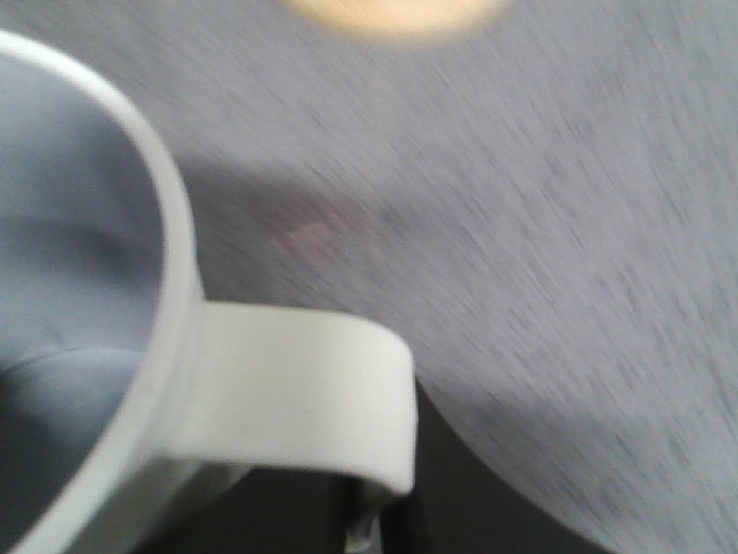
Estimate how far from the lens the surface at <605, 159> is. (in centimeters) 22.9 cm
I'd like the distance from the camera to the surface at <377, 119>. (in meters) 0.236 m
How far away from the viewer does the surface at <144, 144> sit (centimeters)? 8.5 cm
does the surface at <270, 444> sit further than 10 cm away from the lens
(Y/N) N
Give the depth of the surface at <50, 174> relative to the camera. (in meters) 0.112 m
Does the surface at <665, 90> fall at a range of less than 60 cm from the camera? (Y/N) Y
